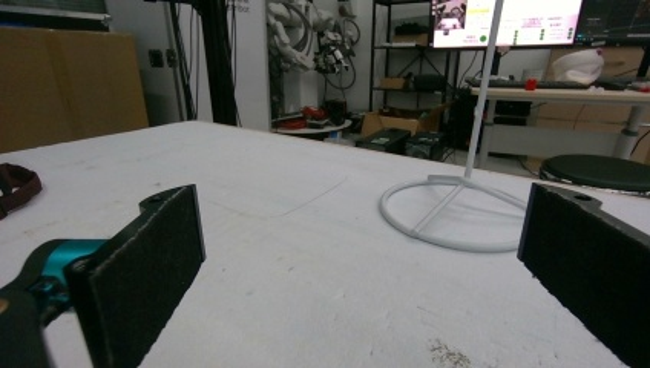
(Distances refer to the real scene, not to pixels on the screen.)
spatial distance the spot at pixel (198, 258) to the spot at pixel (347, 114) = 3.5 m
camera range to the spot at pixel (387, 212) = 0.3 m
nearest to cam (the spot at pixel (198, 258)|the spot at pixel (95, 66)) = The spot at pixel (198, 258)
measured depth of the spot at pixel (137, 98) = 1.9 m
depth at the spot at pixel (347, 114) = 3.5 m
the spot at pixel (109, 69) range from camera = 1.7 m
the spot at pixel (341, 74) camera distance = 3.6 m
